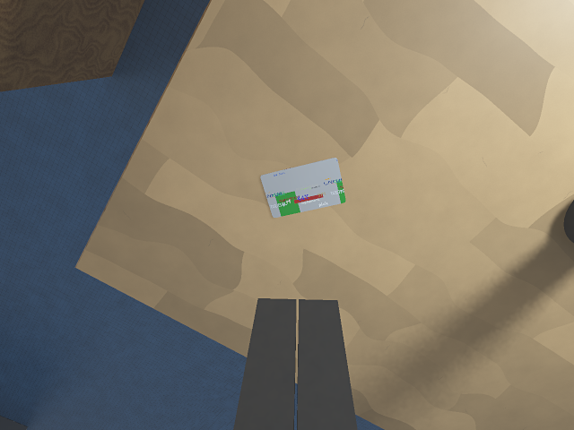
The straight-line distance between the spot at column 386, row 288 and the card at column 304, row 187 is 17.2 cm.
For the spot at column 362, row 30 versus the card at column 304, row 187, the deeper object is the card at column 304, row 187.
The nearer to the camera, of the spot at column 130, row 53 and the spot at column 386, row 288, is the spot at column 386, row 288.
The spot at column 69, row 267 appears at a camera distance of 133.8 cm.
The camera is separated from the spot at column 178, row 298 by 45.8 cm.
The spot at column 98, row 184 sits 118.0 cm from the camera.
The camera is separated from the spot at column 476, row 361 by 48.3 cm.
